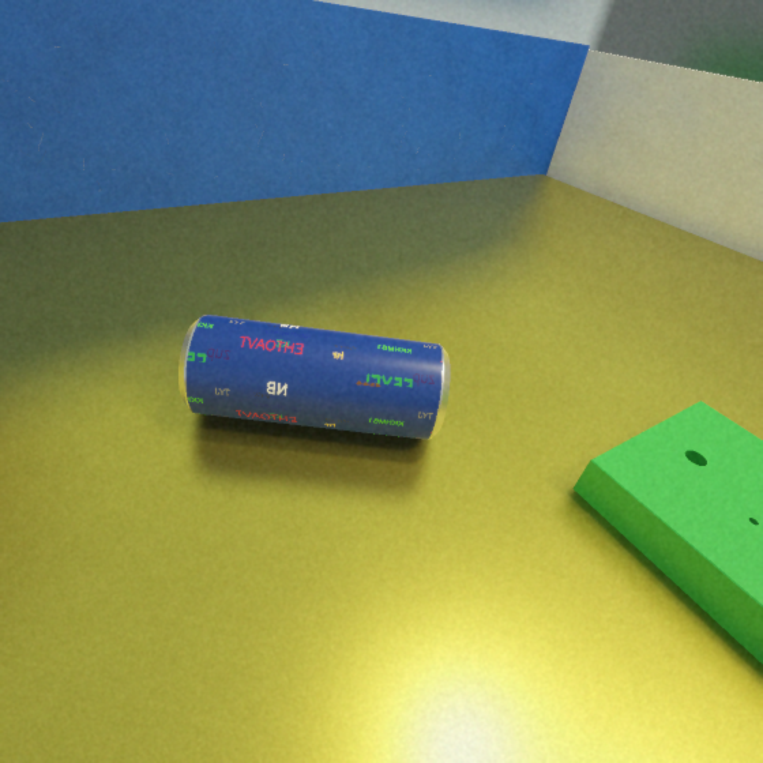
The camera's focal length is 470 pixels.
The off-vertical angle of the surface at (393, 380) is 46°.
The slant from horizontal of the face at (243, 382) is 65°.
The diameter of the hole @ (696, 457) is 0.011 m.
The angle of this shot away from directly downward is 52°.
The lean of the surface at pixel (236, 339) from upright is 71°.
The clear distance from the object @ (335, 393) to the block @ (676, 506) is 0.077 m.
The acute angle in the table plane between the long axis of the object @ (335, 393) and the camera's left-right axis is 1°.
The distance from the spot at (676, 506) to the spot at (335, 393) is 0.171 m.
